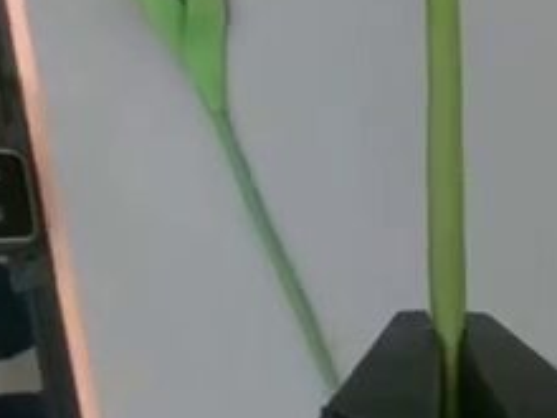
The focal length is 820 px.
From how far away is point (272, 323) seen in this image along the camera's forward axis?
0.345 meters

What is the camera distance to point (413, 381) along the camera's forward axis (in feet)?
0.266

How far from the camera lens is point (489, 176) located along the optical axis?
307 millimetres

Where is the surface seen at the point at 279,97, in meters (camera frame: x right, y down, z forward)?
(0.002, -0.047, 0.346)

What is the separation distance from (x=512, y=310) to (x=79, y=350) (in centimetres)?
19.9

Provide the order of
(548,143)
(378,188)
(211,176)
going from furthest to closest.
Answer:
1. (211,176)
2. (378,188)
3. (548,143)

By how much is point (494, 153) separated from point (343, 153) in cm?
6.2

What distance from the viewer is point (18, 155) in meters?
0.392

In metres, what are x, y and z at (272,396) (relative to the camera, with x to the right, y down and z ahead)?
(-0.001, 0.078, 0.344)

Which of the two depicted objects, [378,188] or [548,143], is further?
[378,188]

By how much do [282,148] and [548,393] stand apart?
272 mm

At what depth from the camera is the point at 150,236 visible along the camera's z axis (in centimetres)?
37.2

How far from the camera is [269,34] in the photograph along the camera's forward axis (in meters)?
0.349

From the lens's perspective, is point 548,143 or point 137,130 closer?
point 548,143

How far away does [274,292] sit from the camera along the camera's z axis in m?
0.345

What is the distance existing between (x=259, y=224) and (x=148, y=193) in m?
0.058

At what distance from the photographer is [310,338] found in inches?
13.23

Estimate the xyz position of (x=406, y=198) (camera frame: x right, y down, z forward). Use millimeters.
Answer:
(51, -4, 321)

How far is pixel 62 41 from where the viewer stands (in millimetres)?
394

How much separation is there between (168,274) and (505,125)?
0.524ft

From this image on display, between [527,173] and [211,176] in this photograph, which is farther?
[211,176]

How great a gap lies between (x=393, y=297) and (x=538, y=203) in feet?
0.222

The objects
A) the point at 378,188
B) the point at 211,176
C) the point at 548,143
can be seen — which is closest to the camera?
the point at 548,143
